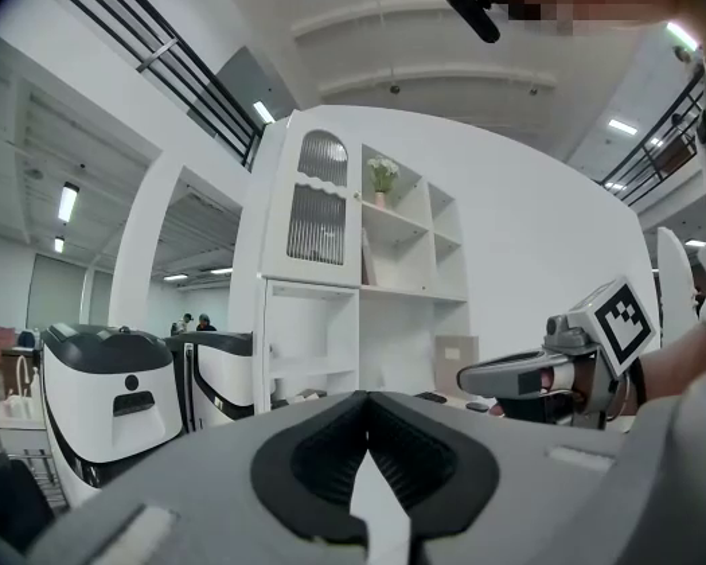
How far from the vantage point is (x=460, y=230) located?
3.556ft

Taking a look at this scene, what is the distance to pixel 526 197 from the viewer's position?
1.074m

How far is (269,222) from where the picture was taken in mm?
530

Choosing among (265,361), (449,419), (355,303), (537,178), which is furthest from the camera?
(537,178)

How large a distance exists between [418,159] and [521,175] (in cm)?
78.6

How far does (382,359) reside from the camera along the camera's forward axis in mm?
1154

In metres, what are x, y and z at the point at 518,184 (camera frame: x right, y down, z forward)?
(1.156, -0.712, 1.123)

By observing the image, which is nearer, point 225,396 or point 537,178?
point 225,396

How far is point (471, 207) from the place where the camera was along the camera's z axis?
45.37 inches

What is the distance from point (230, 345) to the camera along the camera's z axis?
103.8 cm

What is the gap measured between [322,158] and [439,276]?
903mm

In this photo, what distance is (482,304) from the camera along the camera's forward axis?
95.8cm

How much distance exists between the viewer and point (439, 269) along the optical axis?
1172mm

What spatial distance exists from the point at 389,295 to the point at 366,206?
13.76 inches

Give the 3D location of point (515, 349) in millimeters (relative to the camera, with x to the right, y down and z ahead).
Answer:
(816, 326, 817)

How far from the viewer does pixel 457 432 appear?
0.195ft

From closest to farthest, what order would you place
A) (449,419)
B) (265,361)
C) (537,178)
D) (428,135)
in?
(449,419) → (265,361) → (537,178) → (428,135)

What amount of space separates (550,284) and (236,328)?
7.630ft

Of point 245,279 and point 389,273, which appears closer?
point 389,273

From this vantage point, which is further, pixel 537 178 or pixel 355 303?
pixel 537 178

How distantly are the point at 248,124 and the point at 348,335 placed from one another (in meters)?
3.035

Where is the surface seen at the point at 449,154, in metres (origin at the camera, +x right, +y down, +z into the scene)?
(0.744, -1.018, 1.362)

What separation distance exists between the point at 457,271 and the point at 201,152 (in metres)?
2.256
